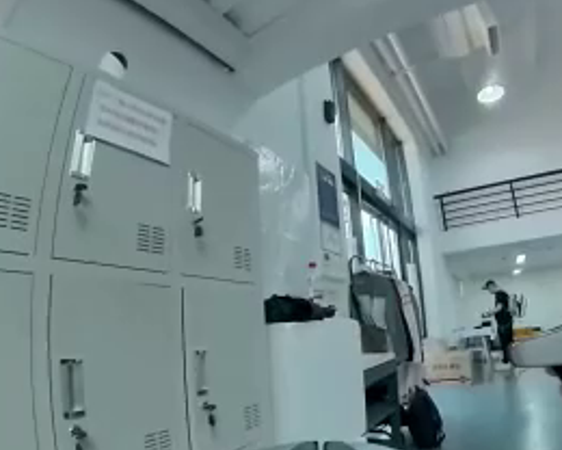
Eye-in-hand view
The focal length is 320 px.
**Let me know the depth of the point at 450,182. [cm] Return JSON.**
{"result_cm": 650.0}

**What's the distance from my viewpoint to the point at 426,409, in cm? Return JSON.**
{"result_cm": 209.6}

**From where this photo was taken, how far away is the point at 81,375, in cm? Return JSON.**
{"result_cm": 52.8}

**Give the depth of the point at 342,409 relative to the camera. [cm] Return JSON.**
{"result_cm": 111.5}

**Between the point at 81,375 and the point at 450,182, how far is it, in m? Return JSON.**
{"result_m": 7.288}

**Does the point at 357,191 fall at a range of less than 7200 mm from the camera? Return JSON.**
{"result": true}

